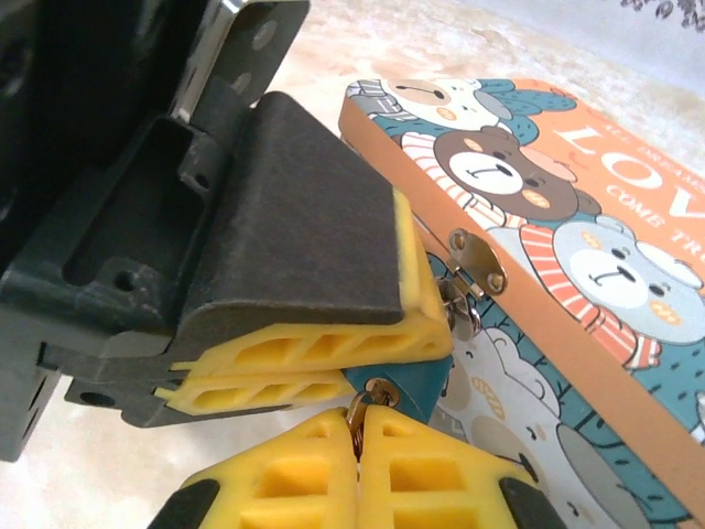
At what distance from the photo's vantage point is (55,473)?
147mm

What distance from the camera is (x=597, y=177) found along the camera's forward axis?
0.148 metres

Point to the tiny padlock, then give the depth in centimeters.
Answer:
(408, 385), 9.7 centimeters

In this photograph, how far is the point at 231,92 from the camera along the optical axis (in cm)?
9.1

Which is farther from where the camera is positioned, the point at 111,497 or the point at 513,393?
the point at 111,497

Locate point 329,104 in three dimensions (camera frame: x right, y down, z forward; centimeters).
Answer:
(-1.7, -12.2, 32.1)

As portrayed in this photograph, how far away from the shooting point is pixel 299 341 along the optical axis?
0.073 meters

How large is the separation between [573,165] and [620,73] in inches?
13.83

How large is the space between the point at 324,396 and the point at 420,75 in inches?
13.09

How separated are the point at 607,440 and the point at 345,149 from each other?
88mm

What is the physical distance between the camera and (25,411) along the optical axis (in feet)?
0.235

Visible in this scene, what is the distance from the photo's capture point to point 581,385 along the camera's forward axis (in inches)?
3.93

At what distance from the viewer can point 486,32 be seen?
1.453 ft

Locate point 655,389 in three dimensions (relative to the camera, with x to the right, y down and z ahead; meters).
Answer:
(0.063, 0.025, 0.089)

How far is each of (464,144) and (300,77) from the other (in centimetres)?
24.1

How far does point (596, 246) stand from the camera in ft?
0.392

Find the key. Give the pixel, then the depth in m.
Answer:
(360, 420), 0.085 m

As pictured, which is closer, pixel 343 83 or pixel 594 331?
pixel 594 331

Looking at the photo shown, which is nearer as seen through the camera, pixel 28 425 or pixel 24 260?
pixel 24 260
